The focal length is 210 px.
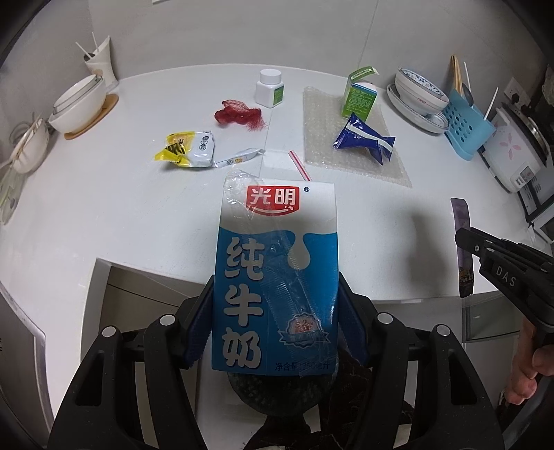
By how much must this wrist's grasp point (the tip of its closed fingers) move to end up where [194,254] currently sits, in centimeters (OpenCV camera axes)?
(-8.8, -0.5, 9.1)

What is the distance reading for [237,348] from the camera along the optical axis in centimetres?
8.8

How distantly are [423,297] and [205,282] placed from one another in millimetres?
266

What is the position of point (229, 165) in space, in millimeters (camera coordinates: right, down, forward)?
(-63, -85, 278)

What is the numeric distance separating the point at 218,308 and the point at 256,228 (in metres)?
0.044

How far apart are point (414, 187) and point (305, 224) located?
0.943ft

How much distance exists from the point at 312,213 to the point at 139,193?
0.253 m

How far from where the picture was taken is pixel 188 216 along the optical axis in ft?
0.788

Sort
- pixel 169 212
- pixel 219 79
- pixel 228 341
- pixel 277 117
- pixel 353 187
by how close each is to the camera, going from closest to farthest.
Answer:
pixel 228 341 → pixel 169 212 → pixel 353 187 → pixel 277 117 → pixel 219 79

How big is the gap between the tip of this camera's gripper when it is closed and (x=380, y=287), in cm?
15.4

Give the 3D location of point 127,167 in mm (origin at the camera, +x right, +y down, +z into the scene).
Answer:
(-233, -95, 269)

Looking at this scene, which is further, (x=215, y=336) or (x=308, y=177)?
(x=308, y=177)

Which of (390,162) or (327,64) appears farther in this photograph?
(327,64)

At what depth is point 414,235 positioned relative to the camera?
252 mm

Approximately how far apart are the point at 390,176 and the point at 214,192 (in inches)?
10.31

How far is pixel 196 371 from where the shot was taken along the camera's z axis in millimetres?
744

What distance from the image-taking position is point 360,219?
0.255 metres

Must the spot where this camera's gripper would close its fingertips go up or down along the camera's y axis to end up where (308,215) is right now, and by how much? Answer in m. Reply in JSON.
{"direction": "up", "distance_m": 0.041}

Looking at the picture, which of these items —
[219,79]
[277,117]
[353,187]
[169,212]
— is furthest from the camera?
[219,79]

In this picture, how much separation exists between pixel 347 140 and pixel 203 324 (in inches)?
11.90

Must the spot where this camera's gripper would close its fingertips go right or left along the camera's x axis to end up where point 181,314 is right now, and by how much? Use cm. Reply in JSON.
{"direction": "left", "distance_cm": 3.9}

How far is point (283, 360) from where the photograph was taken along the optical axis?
8.7cm

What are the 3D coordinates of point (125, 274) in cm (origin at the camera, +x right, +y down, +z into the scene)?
(-26.8, 8.5, 30.9)

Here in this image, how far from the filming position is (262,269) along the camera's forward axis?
0.101 meters

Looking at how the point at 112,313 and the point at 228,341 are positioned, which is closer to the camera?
the point at 228,341

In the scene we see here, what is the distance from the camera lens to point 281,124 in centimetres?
32.5

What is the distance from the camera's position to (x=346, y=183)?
0.915 feet
